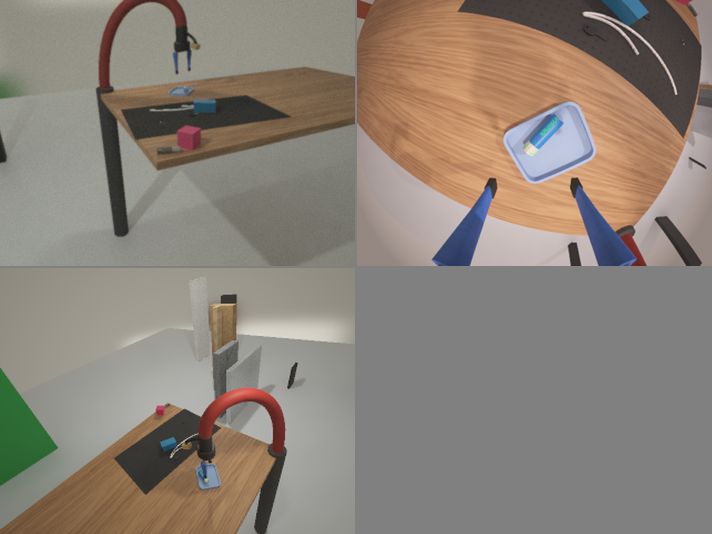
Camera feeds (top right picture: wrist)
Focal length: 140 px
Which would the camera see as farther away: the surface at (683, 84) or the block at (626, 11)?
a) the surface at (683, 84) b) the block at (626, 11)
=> a
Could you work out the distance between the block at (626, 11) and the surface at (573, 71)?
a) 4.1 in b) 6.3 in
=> b
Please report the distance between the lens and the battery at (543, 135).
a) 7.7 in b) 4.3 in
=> a
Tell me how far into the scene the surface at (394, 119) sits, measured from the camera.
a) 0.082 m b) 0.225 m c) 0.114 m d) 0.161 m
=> b
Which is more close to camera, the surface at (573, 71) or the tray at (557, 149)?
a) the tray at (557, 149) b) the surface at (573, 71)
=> b
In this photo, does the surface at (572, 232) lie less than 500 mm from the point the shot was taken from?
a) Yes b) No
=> a
